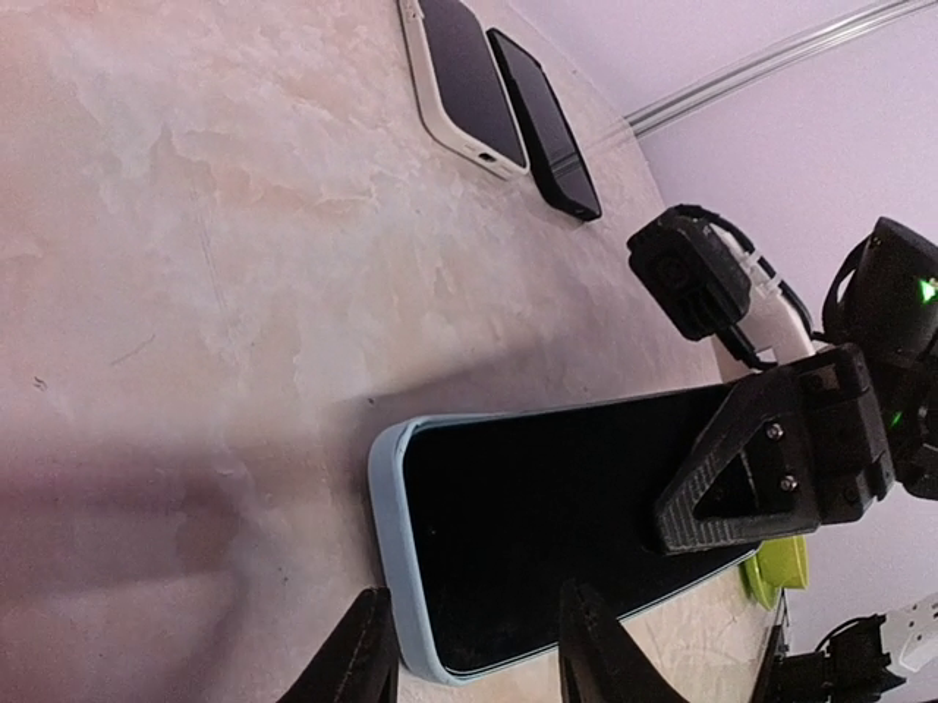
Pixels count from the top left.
the phone near (559, 167) distance from fingertips: 280 millimeters
